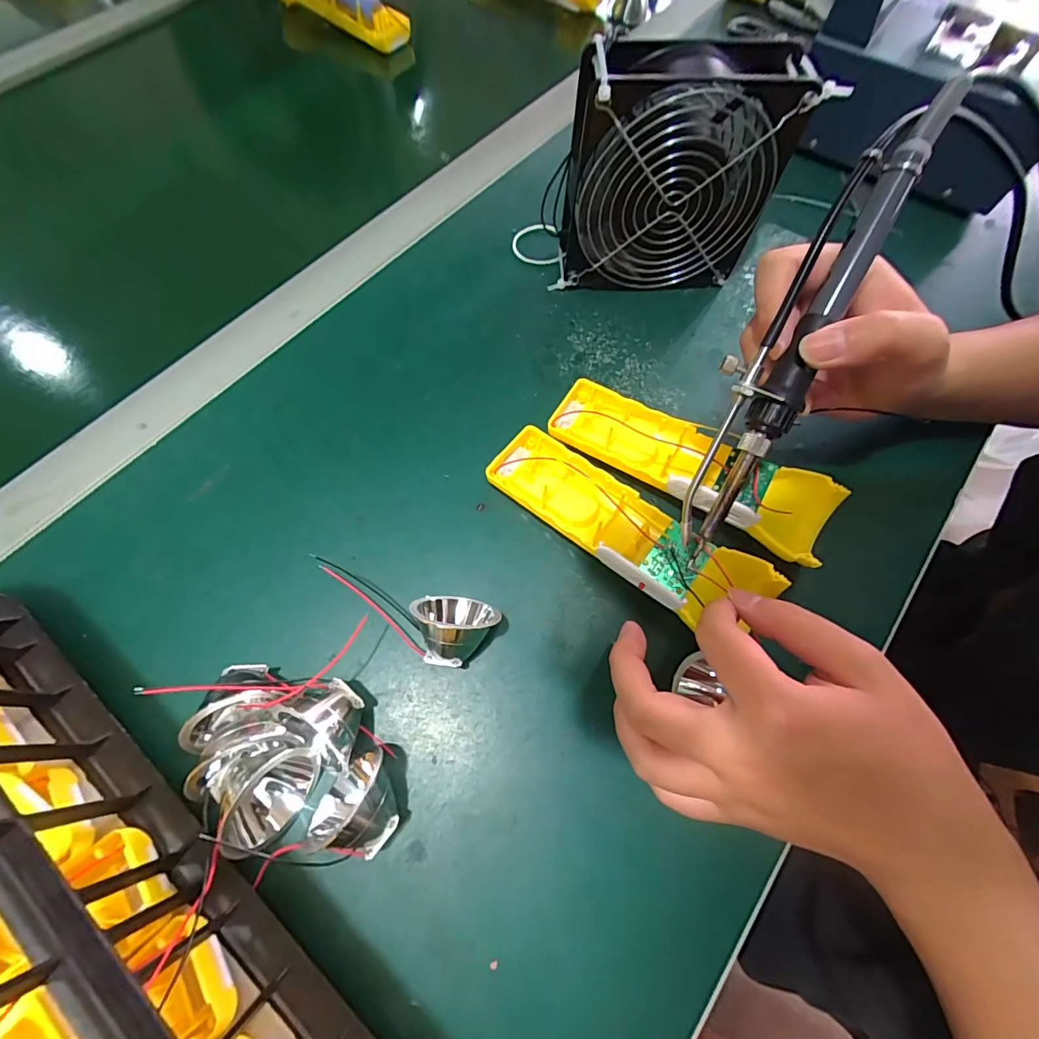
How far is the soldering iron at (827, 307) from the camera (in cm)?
20.8
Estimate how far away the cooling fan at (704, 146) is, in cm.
29.1
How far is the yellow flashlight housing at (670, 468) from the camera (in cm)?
27.3
